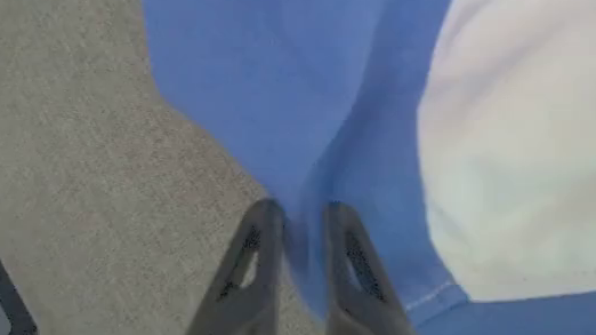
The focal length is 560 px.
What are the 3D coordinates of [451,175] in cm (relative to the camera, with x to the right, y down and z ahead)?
(3.4, 0.2, 12.5)

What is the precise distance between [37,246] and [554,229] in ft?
0.484

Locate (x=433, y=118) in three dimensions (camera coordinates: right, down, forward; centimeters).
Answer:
(3.0, -1.1, 12.5)

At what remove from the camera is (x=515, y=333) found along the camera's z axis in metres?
0.122

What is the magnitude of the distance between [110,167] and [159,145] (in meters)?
0.018

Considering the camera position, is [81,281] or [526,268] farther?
[81,281]

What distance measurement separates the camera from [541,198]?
0.390ft

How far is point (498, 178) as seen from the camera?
121 mm

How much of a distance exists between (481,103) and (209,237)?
7.8cm

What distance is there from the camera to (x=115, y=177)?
16.3 centimetres

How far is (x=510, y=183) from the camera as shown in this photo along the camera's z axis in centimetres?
12.0

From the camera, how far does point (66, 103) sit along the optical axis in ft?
0.556

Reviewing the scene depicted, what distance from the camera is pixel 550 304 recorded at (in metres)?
0.121

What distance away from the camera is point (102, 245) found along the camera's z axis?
16.5 centimetres

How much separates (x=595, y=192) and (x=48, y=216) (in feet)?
0.489

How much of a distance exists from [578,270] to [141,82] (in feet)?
0.394

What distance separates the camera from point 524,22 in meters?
0.116

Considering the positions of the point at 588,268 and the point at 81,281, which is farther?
the point at 81,281

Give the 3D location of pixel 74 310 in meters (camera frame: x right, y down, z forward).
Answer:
(-0.069, 0.045, 0.173)

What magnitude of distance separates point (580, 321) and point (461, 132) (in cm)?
4.6
